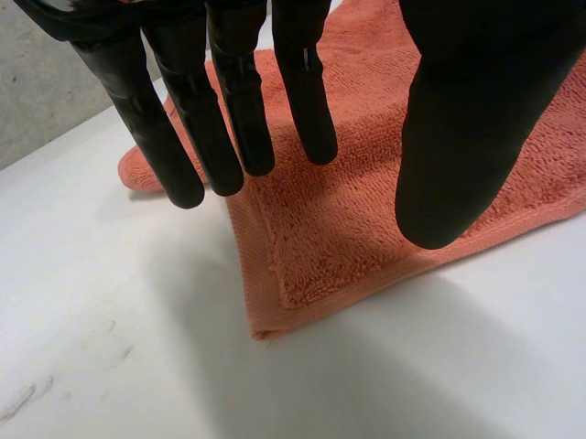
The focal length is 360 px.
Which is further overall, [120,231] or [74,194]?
[74,194]

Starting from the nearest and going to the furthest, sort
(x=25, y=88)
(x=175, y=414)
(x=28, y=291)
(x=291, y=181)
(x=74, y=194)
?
(x=175, y=414)
(x=291, y=181)
(x=28, y=291)
(x=74, y=194)
(x=25, y=88)

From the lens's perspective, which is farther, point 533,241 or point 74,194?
point 74,194

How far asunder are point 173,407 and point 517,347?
120mm

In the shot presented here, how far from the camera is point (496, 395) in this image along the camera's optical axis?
10.6cm

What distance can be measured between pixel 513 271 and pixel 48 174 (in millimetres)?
495

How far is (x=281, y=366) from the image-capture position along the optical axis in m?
0.13

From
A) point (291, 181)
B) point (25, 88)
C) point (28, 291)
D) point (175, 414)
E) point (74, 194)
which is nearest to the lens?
point (175, 414)

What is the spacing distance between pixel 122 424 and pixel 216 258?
8.3 centimetres

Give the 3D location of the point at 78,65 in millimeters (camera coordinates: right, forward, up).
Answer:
(-361, 596, 264)

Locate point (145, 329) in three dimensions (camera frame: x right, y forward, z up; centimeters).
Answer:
(-6.8, 16.3, -4.9)

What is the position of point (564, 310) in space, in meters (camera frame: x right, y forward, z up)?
(0.090, 0.118, -0.029)

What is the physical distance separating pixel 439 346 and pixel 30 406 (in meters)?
0.17

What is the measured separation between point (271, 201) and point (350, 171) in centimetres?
4.2

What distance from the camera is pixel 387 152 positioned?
0.587 feet

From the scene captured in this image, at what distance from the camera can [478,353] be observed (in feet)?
0.38

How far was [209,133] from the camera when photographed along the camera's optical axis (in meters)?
0.12

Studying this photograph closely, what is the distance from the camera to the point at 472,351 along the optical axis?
0.12 metres

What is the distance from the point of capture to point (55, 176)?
416 mm

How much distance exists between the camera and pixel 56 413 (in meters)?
0.14

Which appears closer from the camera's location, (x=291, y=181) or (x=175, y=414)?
(x=175, y=414)

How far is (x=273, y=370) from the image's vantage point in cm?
13.0

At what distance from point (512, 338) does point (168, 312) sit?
0.459 ft
